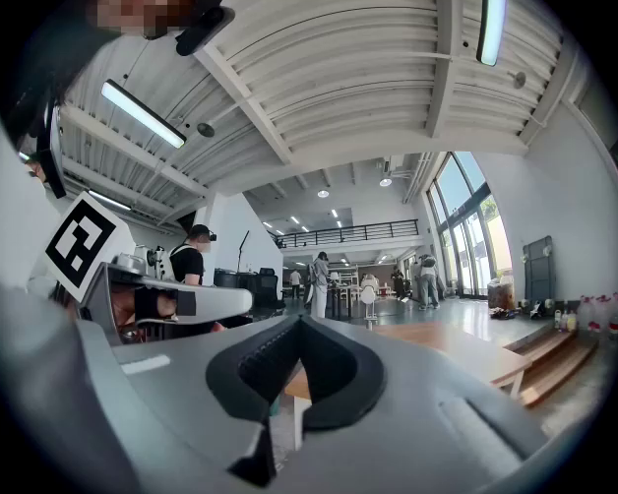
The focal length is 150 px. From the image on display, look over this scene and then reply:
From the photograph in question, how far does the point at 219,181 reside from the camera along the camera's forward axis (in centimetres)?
239.3

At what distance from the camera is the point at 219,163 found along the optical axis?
2038mm

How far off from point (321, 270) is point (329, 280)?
1.046 feet

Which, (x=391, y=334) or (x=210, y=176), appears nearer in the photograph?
(x=391, y=334)

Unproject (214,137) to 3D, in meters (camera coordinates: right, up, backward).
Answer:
(-1.282, 1.493, -1.516)

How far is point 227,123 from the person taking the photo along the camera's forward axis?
136.7cm

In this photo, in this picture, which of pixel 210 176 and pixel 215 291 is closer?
pixel 215 291

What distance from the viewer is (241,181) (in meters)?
2.170

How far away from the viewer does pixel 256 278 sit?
9.788 ft

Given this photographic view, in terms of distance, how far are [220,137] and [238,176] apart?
742 millimetres

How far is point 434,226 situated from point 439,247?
88.9 cm

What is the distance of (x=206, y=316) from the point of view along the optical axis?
0.331ft

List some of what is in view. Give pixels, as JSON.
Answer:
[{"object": "lamp", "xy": [369, 294]}]

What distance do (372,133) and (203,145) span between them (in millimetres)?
2343

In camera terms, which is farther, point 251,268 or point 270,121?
point 251,268

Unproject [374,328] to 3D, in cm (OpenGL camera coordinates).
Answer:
(57.4, -71.0, -115.6)

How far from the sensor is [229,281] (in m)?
2.760

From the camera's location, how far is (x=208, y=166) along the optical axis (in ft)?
6.660
